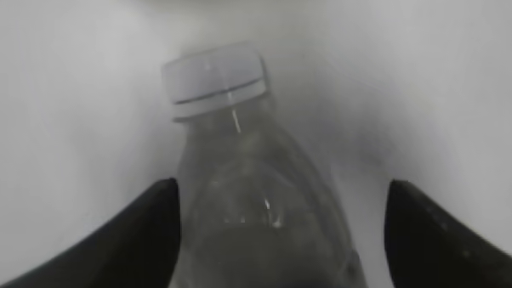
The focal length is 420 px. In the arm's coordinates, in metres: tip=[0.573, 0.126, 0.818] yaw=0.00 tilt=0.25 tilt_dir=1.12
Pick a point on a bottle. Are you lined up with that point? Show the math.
Bottle: pixel (254, 249)
Spot straight below the gripper: (268, 177)
Gap right in the image ≈ -0.005 m
Gap up in the image ≈ -0.028 m
Image right, in the arm's axes = (cos(yaw), sin(yaw)) = (cos(0.00), sin(0.00)) = (1.000, 0.000)
Image up, in the arm's axes = (-sin(yaw), cos(yaw)) = (0.000, 1.000)
Move = gap right × image right + gap up × image up = -0.005 × (1.000, 0.000) + (-0.028) × (0.000, 1.000) = (-0.005, -0.028) m
Goal = tip + move = (0.573, 0.126) + (-0.005, -0.028) = (0.568, 0.098) m
Distance to move = √((-0.005)² + (-0.028)²) = 0.028 m
Lined up (within 0.02 m)? 0.028 ≥ 0.02, so no
